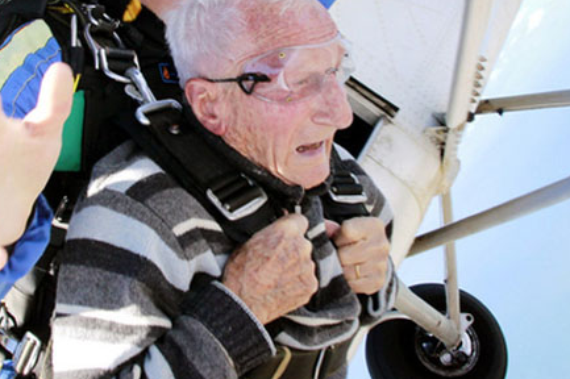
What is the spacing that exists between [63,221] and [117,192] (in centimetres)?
18

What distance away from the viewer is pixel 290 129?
56.9 inches

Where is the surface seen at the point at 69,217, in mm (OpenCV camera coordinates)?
(-408, 53, 1469)

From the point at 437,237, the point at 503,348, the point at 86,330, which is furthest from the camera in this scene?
the point at 503,348

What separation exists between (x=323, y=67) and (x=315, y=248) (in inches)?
13.7

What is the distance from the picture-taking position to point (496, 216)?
292 cm

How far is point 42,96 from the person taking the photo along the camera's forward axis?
100cm

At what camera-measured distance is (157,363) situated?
1240 millimetres

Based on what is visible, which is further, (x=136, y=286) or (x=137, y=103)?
(x=137, y=103)

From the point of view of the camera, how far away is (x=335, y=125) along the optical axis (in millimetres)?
1481

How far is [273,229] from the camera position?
1.38 metres

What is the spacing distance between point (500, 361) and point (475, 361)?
0.12m

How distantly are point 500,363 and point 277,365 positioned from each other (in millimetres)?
2988

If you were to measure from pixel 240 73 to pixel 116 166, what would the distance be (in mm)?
286

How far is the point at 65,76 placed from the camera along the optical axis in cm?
99

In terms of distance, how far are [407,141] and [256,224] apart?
192 centimetres

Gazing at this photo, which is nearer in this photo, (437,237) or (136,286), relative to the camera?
(136,286)

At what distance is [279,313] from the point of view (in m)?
1.37

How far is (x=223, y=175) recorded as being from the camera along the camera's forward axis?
140cm

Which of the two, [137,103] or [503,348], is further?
[503,348]

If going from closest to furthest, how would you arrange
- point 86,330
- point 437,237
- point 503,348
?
point 86,330 < point 437,237 < point 503,348

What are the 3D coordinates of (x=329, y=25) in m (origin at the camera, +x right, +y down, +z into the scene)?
(0.09, -0.32, 1.50)

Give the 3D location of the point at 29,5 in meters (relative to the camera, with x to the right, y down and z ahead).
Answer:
(-0.54, -0.39, 1.61)
